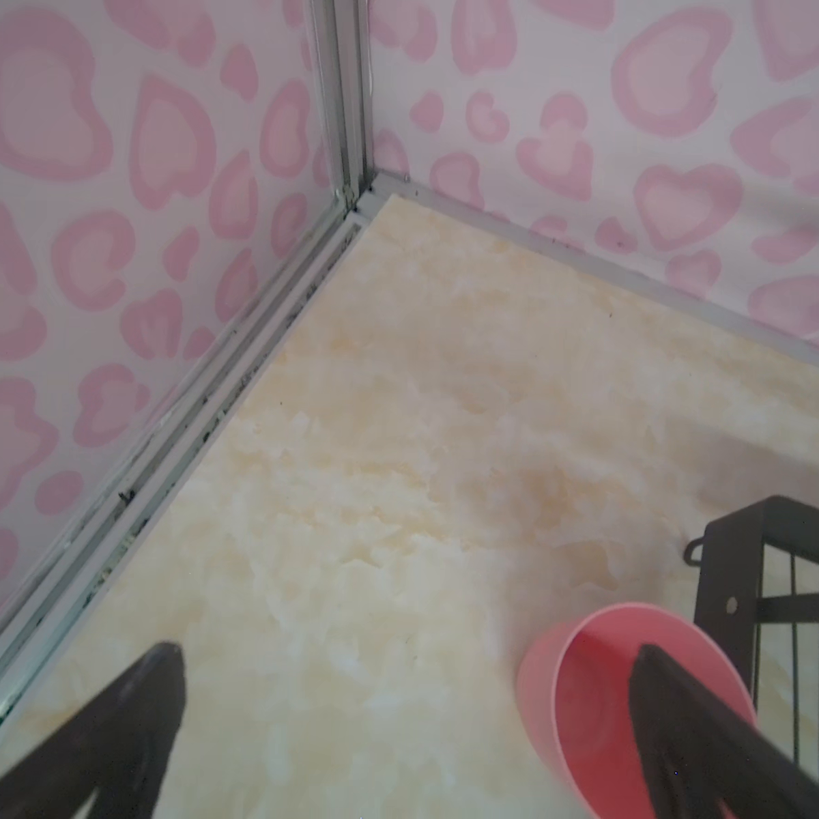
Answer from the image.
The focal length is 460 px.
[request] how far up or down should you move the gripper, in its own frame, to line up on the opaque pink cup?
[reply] Down by 185 millimeters
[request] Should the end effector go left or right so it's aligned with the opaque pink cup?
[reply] Right
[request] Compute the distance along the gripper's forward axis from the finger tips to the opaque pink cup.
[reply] 87 millimeters
